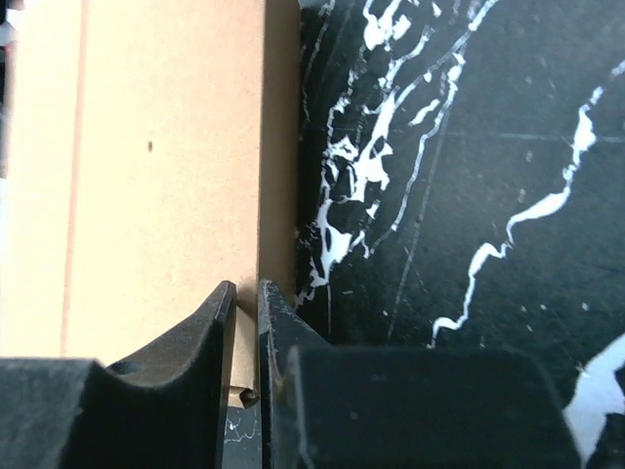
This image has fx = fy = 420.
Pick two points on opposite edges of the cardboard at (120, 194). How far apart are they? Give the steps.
Real size ≈ 13.4 cm
Edges: (7, 189), (295, 204)
Size in pixels = sqrt((295 - 7)^2 + (204 - 189)^2) = 288 px
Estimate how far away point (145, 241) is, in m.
0.171
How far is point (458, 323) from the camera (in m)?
0.116
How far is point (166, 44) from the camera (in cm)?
17.5
